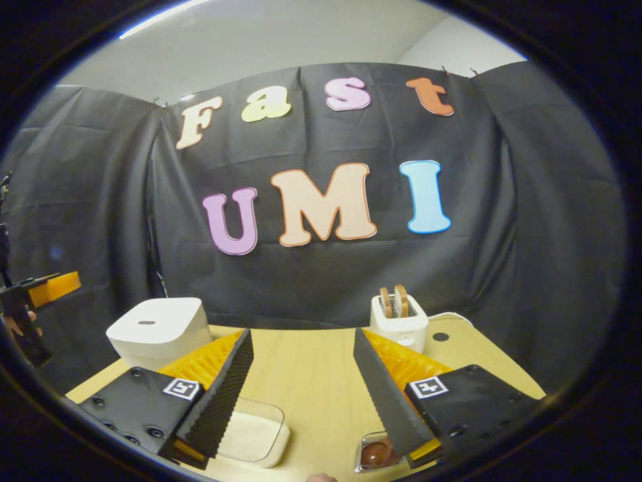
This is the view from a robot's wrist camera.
Out of the spot at pixel <309, 183> and the spot at pixel <424, 319>, which one is the farther away?

spot at pixel <309, 183>

Which is nearer to the camera, would you say: the spot at pixel <330, 282> or the spot at pixel <355, 377>?

spot at pixel <355, 377>

For this image, determine the depth of the spot at pixel <340, 404>. Answer in millimeters.

328

distance from camera to the spot at pixel <175, 284>? Answer in millimeters.

779

Tell me how far it is between the spot at pixel <355, 377> and the spot at pixel <295, 162>. Answer in millimeters.

804

What is the distance between the camera and the spot at pixel <295, 162>? Answer in millimeters.

756

